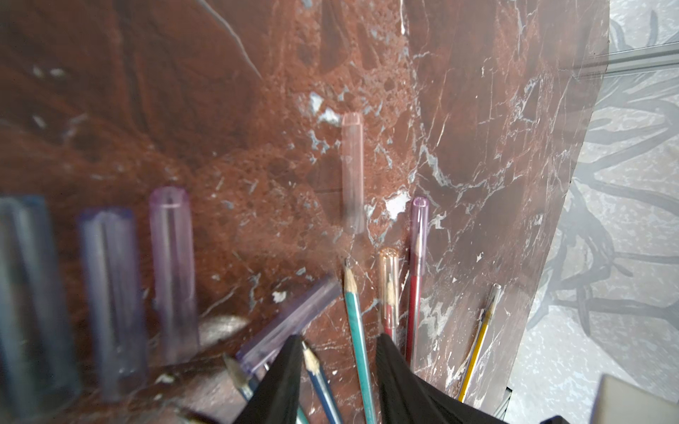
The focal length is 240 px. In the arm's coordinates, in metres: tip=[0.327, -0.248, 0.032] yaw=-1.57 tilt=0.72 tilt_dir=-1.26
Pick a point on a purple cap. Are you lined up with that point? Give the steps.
Purple cap: at (170, 209)
Going straight down, the gripper lands at: (309, 318)
Offset right in the picture ≈ -0.045 m
Offset up in the picture ≈ 0.057 m
Picture right, in the arm's axes = (cos(yaw), sin(yaw)) = (cos(-1.57), sin(-1.57)) = (0.001, -1.000)
Picture up, in the arm's axes = (-sin(yaw), cos(yaw)) = (1.000, 0.001)
Move = offset right × picture right + offset up × picture up = -0.045 × (0.001, -1.000) + 0.057 × (1.000, 0.001) = (0.057, 0.045) m
Target = tip + move = (0.327, -0.248) + (0.057, 0.045) = (0.384, -0.203) m
Length of the move = √(0.057² + 0.045²) = 0.073 m
Lined up (within 0.02 m)? 0.073 ≥ 0.02, so no
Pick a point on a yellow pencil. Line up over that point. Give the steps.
Yellow pencil: at (496, 290)
Going straight down, the gripper lands at: (309, 318)
Offset right in the picture ≈ 0.260 m
Offset up in the picture ≈ -0.089 m (as if seen from straight overhead; perspective puts the point's pixel above the landing spot)
Picture right, in the arm's axes = (cos(yaw), sin(yaw)) = (cos(-1.57), sin(-1.57)) = (0.001, -1.000)
Picture up, in the arm's axes = (-sin(yaw), cos(yaw)) = (1.000, 0.001)
Move = offset right × picture right + offset up × picture up = 0.260 × (0.001, -1.000) + (-0.089) × (1.000, 0.001) = (-0.089, -0.260) m
Target = tip + move = (0.327, -0.248) + (-0.089, -0.260) = (0.238, -0.508) m
Length of the move = √((-0.089)² + (-0.260)²) = 0.275 m
Lined up already (within 0.02 m)? 0.275 ≥ 0.02, so no
